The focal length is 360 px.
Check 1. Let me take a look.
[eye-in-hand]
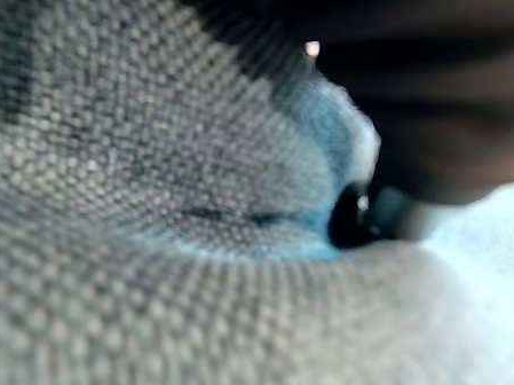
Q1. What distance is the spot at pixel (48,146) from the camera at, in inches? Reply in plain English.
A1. 2.6 in.

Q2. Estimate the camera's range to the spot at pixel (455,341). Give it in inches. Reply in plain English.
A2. 2.9 in from the camera.

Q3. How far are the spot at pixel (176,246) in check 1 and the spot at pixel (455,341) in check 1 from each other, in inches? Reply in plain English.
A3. The distance is about 2.4 in.

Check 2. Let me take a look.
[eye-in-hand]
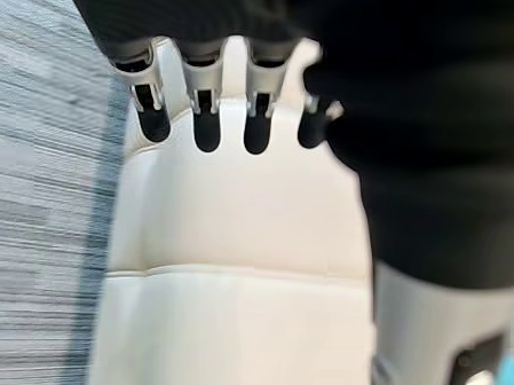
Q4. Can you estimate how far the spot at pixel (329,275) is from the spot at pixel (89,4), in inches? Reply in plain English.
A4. Around 14.8 in, point to point.

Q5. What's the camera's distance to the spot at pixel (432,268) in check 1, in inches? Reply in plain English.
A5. 3.3 in.

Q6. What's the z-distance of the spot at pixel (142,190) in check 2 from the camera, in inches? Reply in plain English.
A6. About 18.9 in.

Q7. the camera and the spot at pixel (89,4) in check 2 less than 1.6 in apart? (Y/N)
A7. N

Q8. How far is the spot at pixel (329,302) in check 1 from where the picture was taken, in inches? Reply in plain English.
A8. I'd estimate 2.7 in.

